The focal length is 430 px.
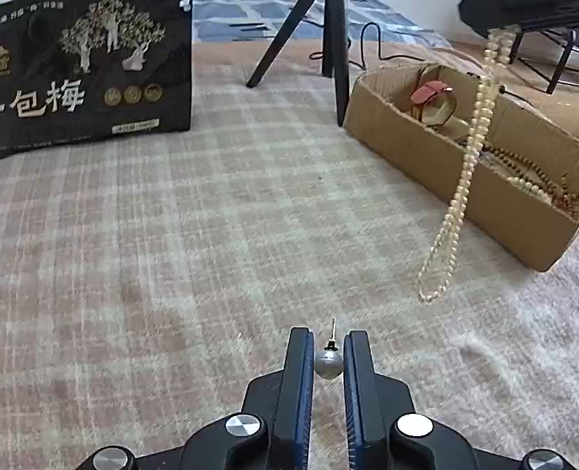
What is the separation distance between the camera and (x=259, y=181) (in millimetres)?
369

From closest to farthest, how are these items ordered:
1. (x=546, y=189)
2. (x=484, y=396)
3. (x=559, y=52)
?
(x=484, y=396), (x=546, y=189), (x=559, y=52)

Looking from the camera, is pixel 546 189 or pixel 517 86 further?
pixel 517 86

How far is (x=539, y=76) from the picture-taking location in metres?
1.822

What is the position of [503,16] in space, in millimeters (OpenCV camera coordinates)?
(87, -92, 144)

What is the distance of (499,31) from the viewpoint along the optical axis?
157 mm

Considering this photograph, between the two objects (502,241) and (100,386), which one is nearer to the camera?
(100,386)

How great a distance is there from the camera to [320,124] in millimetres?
454

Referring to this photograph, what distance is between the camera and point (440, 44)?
0.811 m

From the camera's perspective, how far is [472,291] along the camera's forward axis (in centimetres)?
30.4

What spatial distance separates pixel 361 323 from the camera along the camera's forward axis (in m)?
0.274

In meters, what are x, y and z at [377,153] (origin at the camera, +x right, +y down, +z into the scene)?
(0.089, -0.083, 0.422)

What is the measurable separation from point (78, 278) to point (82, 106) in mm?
184

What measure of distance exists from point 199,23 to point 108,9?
0.451 metres

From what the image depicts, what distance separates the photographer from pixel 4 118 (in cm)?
33.3

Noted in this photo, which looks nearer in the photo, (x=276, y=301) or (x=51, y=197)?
(x=276, y=301)

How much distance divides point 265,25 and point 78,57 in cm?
48.1

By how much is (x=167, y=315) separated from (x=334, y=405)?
0.117 metres

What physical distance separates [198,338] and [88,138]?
24.6 centimetres

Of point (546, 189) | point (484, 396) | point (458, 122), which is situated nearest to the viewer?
point (484, 396)

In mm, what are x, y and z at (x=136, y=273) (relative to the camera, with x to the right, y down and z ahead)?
(-106, 27, 281)

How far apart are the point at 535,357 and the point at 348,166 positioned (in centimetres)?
24.0

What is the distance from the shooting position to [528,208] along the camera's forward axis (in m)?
0.303
